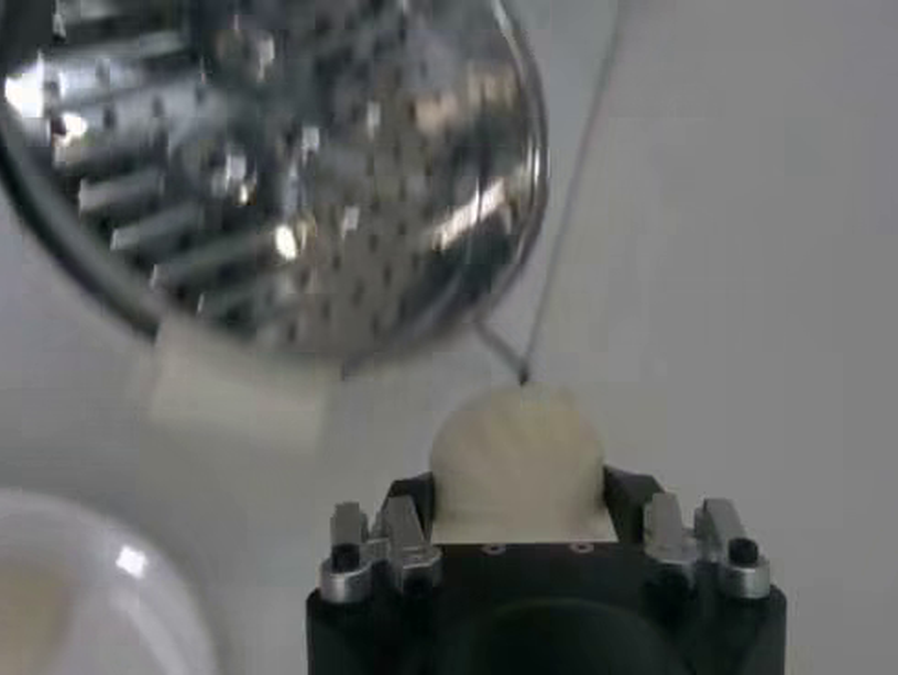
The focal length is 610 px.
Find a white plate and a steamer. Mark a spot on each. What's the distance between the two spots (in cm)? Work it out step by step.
White plate: pixel (125, 571), depth ~ 40.1 cm
Steamer: pixel (255, 167), depth ~ 35.0 cm
Offset in the image plane ~ 27.6 cm
Depth offset = 40.1 - 35.0 = 5.1 cm
Straight-line distance = sqrt(offset in the image plane**2 + depth offset**2) = sqrt(27.6**2 + 5.1**2) = 28.1 cm
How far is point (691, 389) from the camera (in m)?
0.50
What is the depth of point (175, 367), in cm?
26.7
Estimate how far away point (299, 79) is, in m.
0.37
